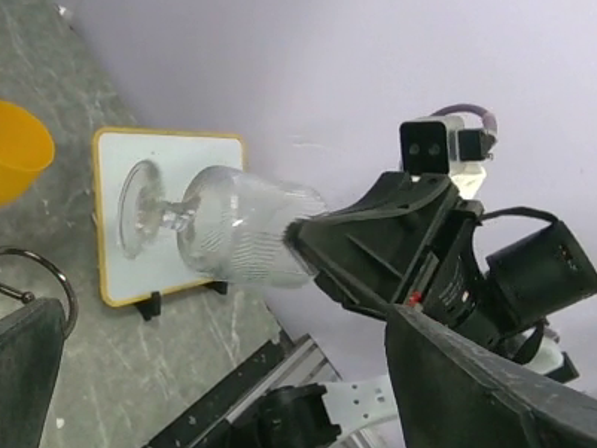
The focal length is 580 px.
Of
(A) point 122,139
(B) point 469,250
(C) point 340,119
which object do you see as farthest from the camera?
(C) point 340,119

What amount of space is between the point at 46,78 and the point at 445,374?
885 mm

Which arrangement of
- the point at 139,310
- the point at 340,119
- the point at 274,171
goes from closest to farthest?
the point at 139,310
the point at 340,119
the point at 274,171

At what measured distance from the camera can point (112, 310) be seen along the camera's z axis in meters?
0.699

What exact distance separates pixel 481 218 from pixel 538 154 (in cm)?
43.4

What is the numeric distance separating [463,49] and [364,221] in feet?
1.662

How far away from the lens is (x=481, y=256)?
853 mm

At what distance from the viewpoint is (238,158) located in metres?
0.892

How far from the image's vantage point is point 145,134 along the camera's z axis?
0.713m

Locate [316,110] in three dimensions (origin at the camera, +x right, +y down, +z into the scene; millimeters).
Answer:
(25, -168, 881)

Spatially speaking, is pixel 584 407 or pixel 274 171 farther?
pixel 274 171

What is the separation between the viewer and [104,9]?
1.002 meters

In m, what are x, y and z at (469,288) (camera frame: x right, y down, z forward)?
(0.119, 0.045, 0.425)

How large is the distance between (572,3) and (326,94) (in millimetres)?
320

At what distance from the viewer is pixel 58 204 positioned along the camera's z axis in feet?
2.397

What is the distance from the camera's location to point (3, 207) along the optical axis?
0.662 m

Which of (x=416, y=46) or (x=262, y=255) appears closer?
(x=262, y=255)

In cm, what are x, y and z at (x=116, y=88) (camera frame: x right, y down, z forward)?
(-32.7, -24.4, 102.6)

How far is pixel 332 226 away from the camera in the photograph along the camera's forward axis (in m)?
0.351

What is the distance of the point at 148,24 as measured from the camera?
971 millimetres

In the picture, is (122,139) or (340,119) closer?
(122,139)

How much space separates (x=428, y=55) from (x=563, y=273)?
471 millimetres

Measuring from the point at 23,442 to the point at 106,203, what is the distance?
1.875 ft
